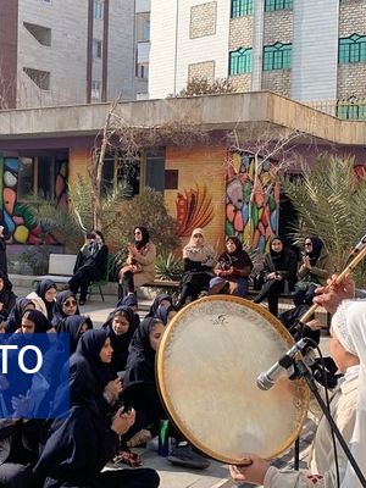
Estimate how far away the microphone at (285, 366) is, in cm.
285.1
